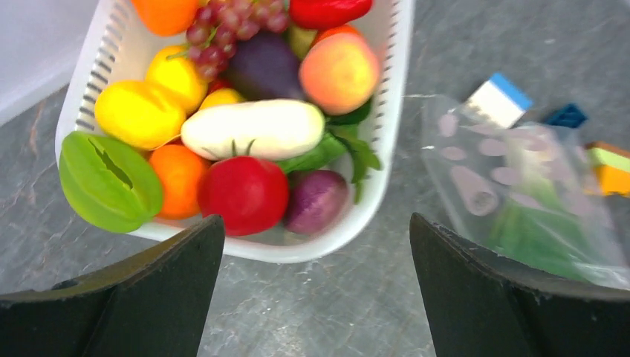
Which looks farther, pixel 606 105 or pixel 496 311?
pixel 606 105

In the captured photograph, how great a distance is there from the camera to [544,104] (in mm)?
456

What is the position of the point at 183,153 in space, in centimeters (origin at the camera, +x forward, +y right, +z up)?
(30.0, -12.8, 2.4)

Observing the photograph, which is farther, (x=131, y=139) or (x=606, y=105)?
(x=606, y=105)

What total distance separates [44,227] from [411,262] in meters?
0.467

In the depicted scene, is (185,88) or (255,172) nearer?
(255,172)

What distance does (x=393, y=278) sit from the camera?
40.5 centimetres

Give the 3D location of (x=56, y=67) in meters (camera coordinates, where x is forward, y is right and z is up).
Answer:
(0.435, -0.361, 0.154)

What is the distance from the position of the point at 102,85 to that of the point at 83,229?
8.21 inches

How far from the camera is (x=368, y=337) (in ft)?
1.285

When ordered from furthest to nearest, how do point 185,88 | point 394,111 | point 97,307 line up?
1. point 185,88
2. point 394,111
3. point 97,307

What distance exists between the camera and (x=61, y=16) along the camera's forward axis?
1.295 ft

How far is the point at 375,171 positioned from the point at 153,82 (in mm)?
245

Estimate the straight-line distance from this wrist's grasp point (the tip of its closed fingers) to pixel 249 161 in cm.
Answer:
13.5

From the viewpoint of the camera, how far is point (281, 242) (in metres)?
0.297

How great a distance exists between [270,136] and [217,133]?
0.153 feet

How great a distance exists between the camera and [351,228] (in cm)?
26.8

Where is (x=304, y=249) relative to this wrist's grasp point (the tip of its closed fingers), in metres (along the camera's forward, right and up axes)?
(0.116, -0.011, -0.039)

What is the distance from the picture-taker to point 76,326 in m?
0.059

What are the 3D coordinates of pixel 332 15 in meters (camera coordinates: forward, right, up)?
(0.327, 0.013, 0.167)

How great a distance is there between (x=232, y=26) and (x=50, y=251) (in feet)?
1.174

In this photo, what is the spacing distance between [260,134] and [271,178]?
0.144ft

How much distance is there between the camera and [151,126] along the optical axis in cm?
28.0

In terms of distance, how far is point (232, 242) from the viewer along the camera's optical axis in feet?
0.886

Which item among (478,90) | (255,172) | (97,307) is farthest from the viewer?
(478,90)

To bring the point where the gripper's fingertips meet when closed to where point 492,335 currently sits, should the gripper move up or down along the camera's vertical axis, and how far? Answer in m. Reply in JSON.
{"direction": "down", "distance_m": 0.020}

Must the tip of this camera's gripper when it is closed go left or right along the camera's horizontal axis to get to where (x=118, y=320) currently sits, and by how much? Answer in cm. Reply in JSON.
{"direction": "left", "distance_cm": 4.3}
